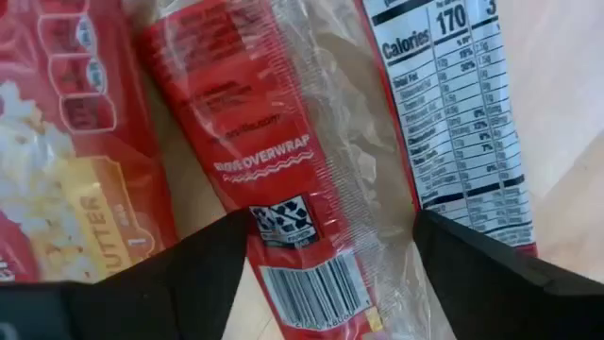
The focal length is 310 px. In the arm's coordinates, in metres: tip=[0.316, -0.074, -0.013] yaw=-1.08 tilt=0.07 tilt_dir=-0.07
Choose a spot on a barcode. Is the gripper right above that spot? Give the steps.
Barcode: at (317, 291)
Where the gripper would land: (333, 223)
Offset right in the image ~ -0.005 m
Offset up in the image ~ -0.021 m
Image right, in the arm's axes = (cos(yaw), sin(yaw)) = (cos(-1.08), sin(-1.08)) = (0.471, -0.882)
Image up, in the arm's axes = (-sin(yaw), cos(yaw)) = (0.882, 0.471)
Move = offset right * image right + offset up * image up = -0.005 * (0.471, -0.882) + (-0.021) * (0.882, 0.471) = (-0.021, -0.005) m
New position = tip + move = (0.316, -0.074) + (-0.021, -0.005) = (0.295, -0.079) m
Length of the move = sqrt((-0.021)**2 + (-0.005)**2) = 0.022 m
Lined up (within 0.02 m)? 0.022 >= 0.02, so no
